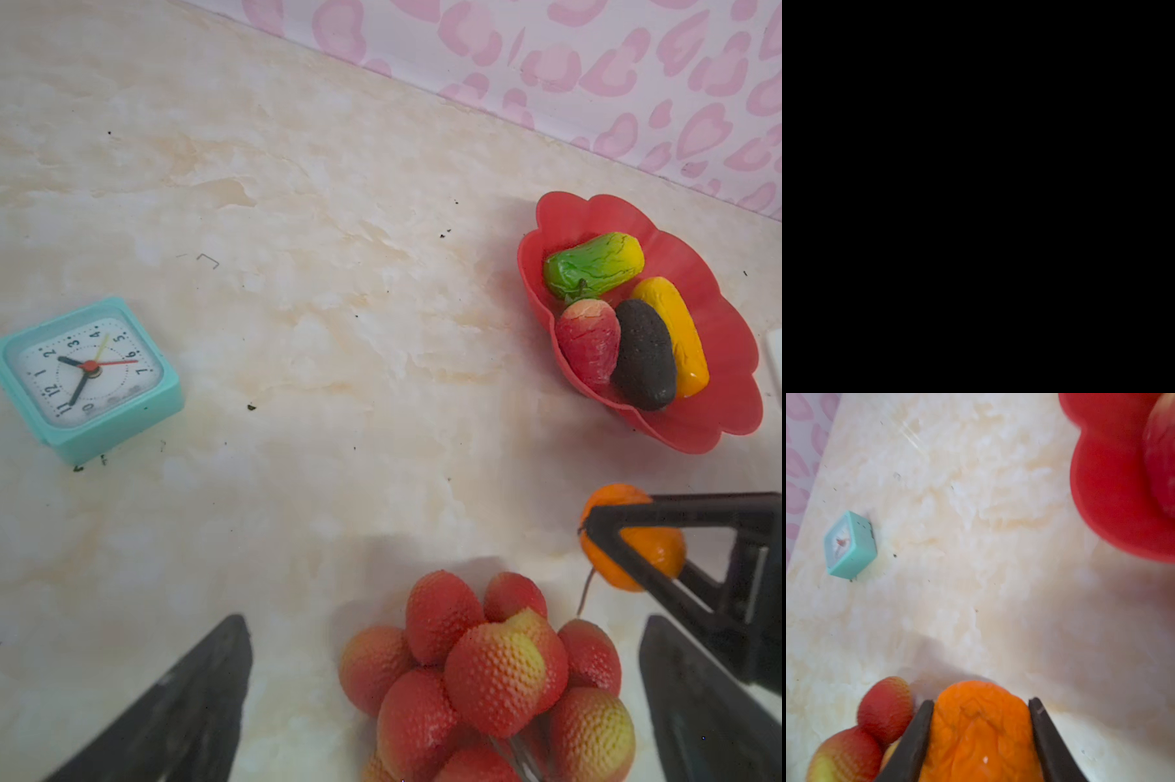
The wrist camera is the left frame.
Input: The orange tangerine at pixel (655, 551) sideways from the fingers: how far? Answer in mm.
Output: 104 mm to the right
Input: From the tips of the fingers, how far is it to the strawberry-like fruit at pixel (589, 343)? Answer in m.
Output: 0.289 m
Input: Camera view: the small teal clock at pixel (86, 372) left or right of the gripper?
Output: left
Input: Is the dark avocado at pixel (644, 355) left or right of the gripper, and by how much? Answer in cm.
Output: 17.1 cm to the right
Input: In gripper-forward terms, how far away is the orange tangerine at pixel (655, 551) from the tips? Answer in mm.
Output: 93 mm
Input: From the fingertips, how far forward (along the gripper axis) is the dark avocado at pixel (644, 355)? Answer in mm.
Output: 272 mm
